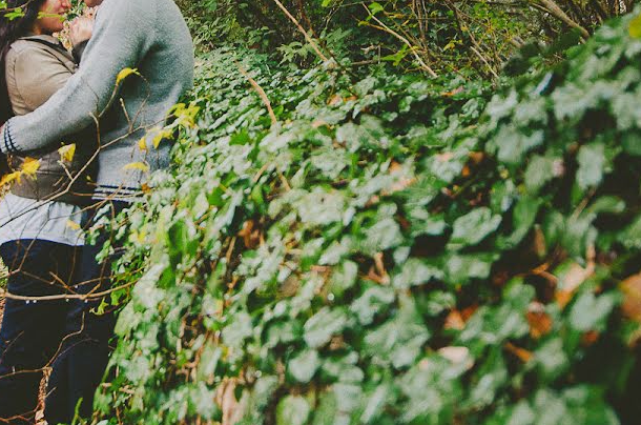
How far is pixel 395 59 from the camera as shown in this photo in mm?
3675

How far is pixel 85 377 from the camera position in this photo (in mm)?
2638

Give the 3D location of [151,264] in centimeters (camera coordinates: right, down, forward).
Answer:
(-61, 18, 208)

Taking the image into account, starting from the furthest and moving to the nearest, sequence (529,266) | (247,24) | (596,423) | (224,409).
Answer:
(247,24) > (224,409) > (529,266) > (596,423)

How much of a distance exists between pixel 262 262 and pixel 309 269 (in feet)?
0.67

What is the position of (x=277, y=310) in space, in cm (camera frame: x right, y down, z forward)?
(-10, 24, 139)

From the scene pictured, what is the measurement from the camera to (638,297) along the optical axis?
2.93ft

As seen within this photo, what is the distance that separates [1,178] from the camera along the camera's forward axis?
276cm

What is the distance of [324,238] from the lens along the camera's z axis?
144 cm

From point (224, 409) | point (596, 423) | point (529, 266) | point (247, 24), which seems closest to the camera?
point (596, 423)

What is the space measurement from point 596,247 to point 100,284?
214 centimetres

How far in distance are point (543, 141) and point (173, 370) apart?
4.41 ft

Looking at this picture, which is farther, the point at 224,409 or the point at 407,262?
the point at 224,409

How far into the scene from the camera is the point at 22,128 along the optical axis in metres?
2.47

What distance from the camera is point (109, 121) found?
2.59 meters

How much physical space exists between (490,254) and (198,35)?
25.1 feet

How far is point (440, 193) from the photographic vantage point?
1.39 m

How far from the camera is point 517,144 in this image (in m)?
1.21

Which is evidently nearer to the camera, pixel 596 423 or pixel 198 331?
pixel 596 423

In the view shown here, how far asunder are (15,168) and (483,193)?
88.6 inches

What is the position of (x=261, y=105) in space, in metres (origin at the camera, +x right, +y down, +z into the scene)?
(-0.28, -0.50, 2.62)

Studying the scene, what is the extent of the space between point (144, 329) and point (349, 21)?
565cm

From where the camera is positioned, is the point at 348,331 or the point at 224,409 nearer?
the point at 348,331
